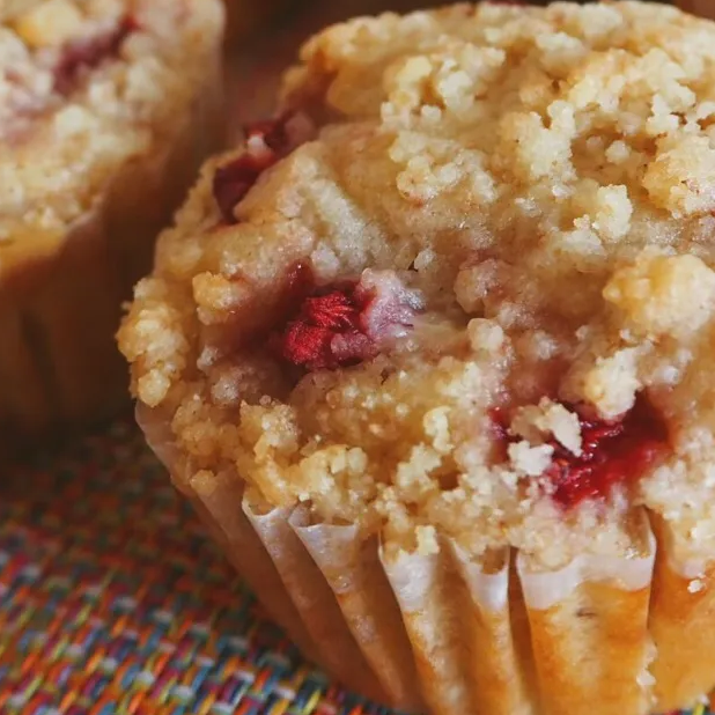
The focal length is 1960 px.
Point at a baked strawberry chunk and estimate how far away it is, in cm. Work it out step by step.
Location: (598, 452)
Edges: (503, 448), (668, 441)
Apparent span = √((668 - 503)² + (448 - 441)²) = 165 px
Physical span ≈ 1.5 cm
Distance = focal length × physical span / apparent span = 1960 × 1.5 / 165 = 17.8 cm
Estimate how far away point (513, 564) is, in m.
0.184
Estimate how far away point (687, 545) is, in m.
0.183
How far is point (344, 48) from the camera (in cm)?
22.2
